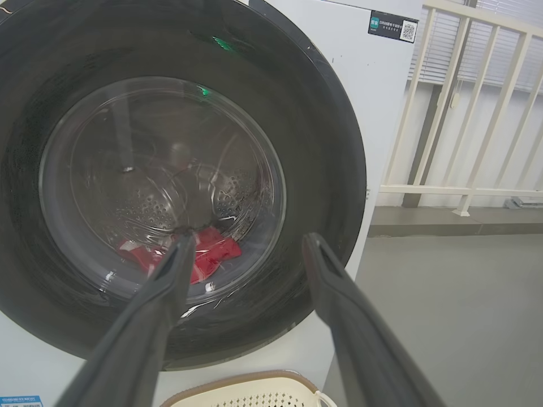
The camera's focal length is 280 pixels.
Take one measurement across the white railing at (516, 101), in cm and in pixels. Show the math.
Real size ≈ 92.9 cm
Opposite edges: (494, 196), (535, 26)
Size in pixels = √((535 − 494)² + (196 − 26)²) = 175 px
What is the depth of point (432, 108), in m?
1.53
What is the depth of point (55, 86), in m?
0.27
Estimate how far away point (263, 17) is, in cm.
24.7
